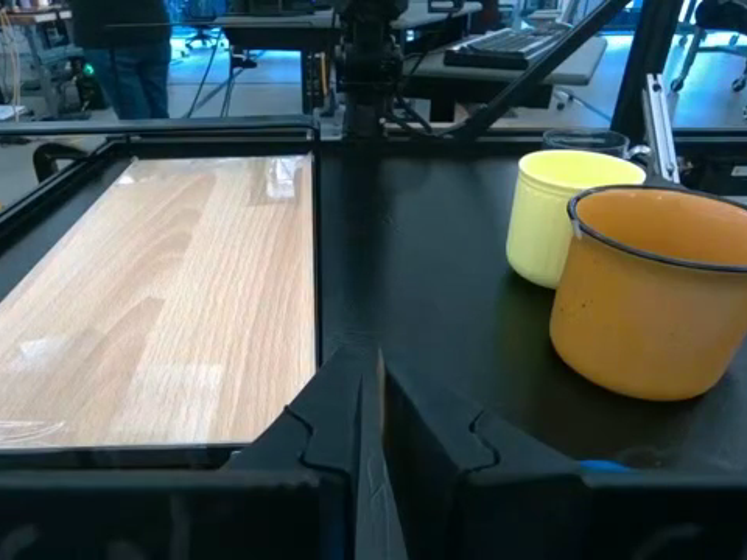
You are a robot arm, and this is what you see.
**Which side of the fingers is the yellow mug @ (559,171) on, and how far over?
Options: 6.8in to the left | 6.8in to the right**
6.8in to the right

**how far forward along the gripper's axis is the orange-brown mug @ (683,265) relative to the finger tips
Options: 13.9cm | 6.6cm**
13.9cm

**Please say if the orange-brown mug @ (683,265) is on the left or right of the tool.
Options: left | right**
right

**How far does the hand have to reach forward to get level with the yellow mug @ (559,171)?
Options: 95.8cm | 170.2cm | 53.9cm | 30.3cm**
30.3cm

